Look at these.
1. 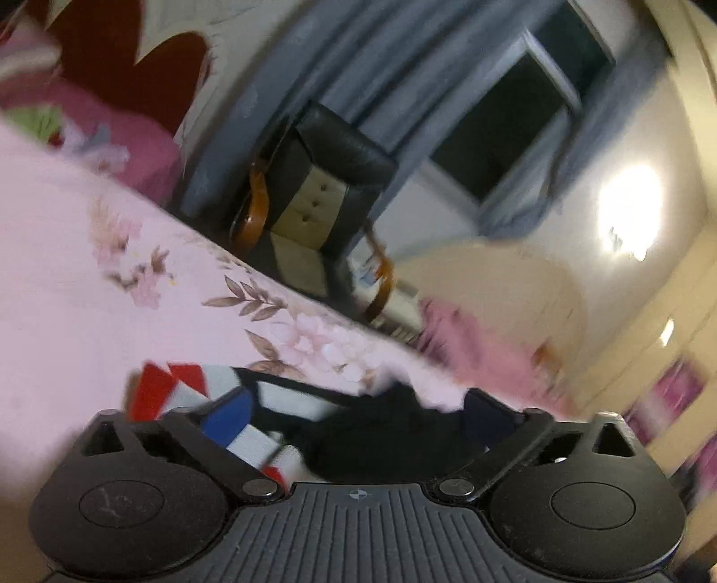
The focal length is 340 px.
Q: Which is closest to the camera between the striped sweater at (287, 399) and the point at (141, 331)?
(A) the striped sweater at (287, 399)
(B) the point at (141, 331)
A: B
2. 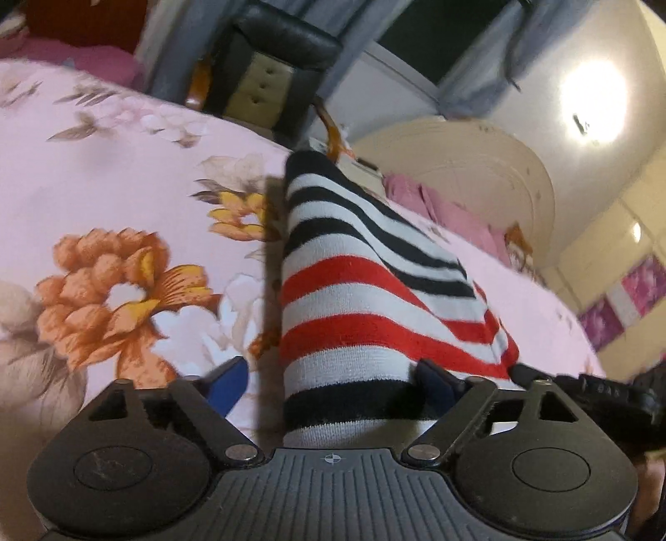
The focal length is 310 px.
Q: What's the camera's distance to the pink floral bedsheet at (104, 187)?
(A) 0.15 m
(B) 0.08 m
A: A
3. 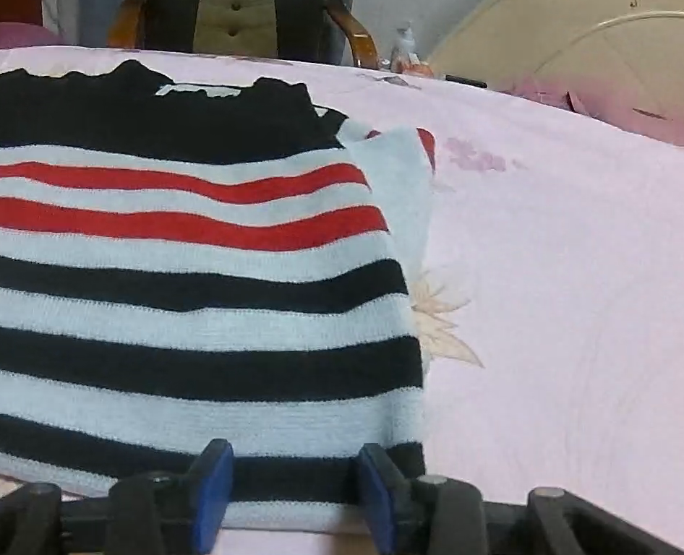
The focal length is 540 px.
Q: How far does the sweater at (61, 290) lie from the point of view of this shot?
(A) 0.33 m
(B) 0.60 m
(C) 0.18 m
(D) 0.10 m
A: C
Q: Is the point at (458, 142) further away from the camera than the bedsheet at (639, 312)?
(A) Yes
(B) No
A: A
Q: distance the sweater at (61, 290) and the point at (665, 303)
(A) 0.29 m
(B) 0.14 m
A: A
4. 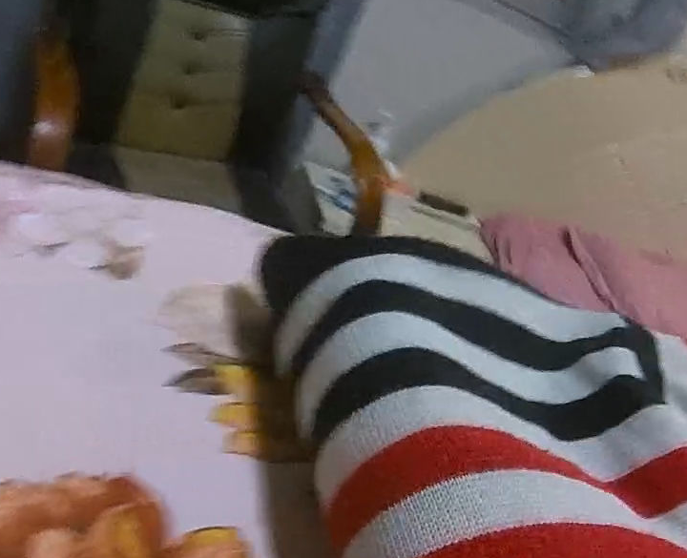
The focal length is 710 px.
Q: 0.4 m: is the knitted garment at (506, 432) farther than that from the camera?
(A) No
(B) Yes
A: A
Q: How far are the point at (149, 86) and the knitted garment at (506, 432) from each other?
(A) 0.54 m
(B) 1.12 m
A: B
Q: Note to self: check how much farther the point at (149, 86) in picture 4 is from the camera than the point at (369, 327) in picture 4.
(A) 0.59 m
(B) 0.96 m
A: B
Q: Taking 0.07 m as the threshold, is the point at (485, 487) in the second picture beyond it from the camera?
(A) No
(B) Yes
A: A
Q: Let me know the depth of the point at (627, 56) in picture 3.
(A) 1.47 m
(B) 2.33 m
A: A
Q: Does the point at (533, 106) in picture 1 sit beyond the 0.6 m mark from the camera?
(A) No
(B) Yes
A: B
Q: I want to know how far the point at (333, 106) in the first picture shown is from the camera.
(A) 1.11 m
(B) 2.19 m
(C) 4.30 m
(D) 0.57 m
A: A
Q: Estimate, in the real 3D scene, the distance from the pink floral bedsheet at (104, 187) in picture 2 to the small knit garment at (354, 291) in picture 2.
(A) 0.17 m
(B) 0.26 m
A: A
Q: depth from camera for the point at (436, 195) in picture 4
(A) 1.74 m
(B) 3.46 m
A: A
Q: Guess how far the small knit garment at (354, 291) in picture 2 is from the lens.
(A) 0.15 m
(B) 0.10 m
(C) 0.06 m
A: A
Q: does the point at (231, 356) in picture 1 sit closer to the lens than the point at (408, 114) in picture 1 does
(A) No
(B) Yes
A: B
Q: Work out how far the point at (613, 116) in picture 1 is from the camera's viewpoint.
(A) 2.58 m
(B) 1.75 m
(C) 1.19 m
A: C
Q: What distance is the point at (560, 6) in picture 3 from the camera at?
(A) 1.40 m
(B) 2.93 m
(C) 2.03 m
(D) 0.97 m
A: A
